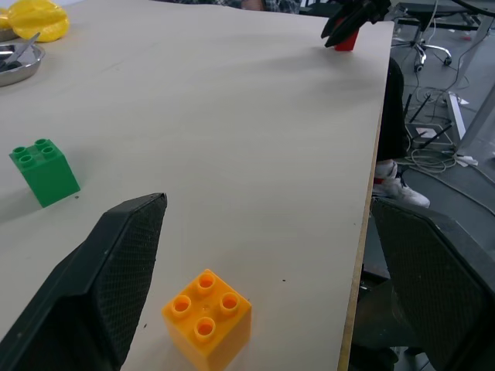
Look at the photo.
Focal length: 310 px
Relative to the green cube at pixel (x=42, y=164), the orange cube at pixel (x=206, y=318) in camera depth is closer.
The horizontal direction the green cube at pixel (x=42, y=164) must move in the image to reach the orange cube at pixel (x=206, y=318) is right.
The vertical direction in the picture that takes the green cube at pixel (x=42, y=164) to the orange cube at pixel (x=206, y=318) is down.
